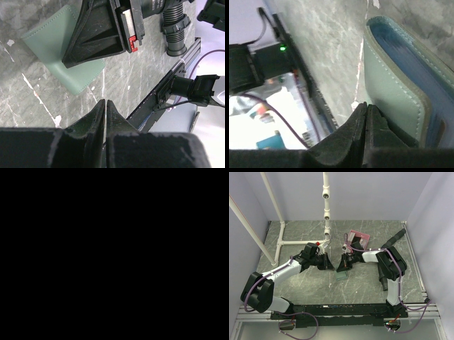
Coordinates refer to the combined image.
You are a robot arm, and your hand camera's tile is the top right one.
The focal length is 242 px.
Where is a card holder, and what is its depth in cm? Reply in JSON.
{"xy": [397, 92], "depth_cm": 11.0}
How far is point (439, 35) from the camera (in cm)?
10.3
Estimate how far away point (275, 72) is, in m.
0.457
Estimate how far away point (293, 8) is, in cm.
35.1
